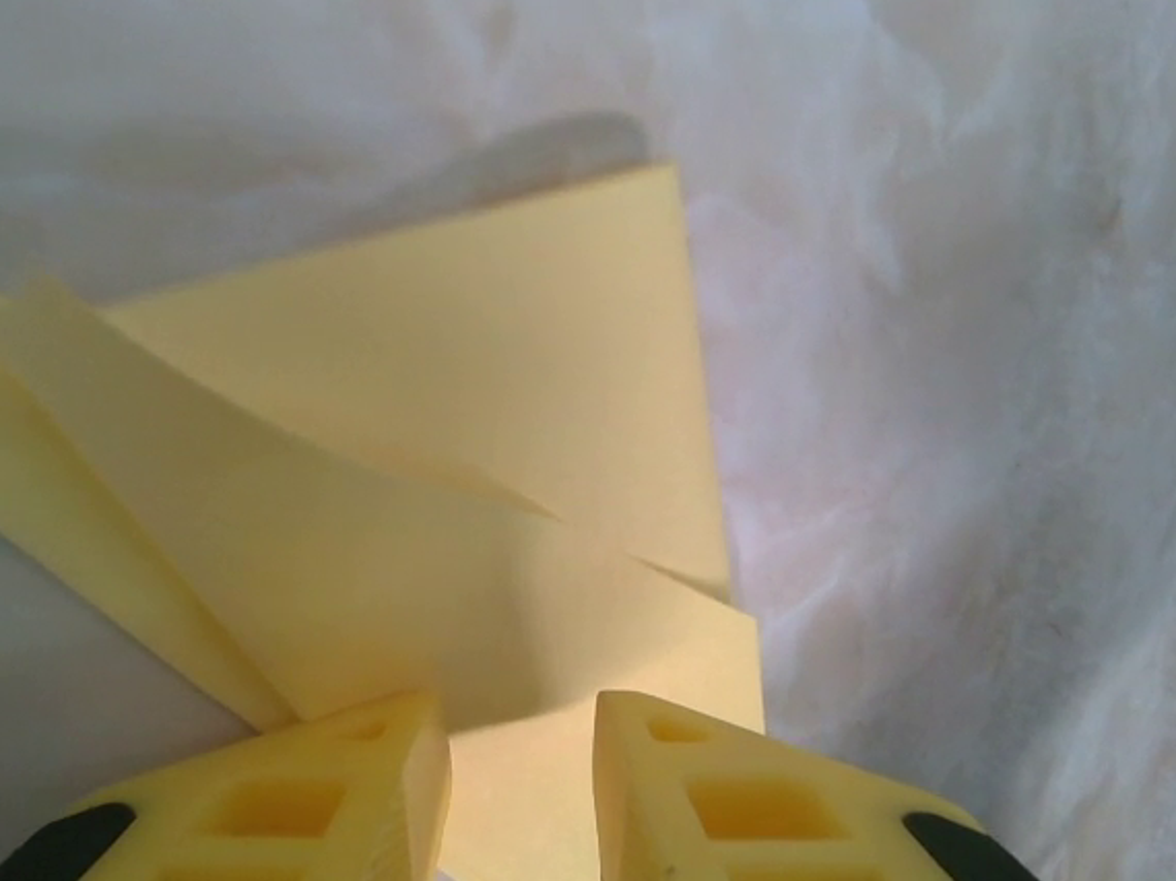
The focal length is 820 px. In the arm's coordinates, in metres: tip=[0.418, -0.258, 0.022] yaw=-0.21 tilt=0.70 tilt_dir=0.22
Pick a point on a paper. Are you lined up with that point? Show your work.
Paper: pixel (366, 551)
Where the gripper would land if lowered vertically: (500, 713)
Gap right in the picture ≈ -0.017 m
Gap up in the picture ≈ 0.024 m
Picture right, in the arm's axes = (cos(yaw), sin(yaw)) = (cos(-0.21), sin(-0.21)) = (0.978, -0.208)
Picture up, in the arm's axes = (-sin(yaw), cos(yaw)) = (0.208, 0.978)
Move = gap right · picture right + gap up · picture up = -0.017 · (0.978, -0.208) + 0.024 · (0.208, 0.978) = (-0.012, 0.027) m
New position = tip + move = (0.418, -0.258) + (-0.012, 0.027) = (0.406, -0.231) m
Distance to move = √((-0.012)² + 0.027²) = 0.030 m
Lined up (within 0.02 m)? 0.030 ≥ 0.02, so no
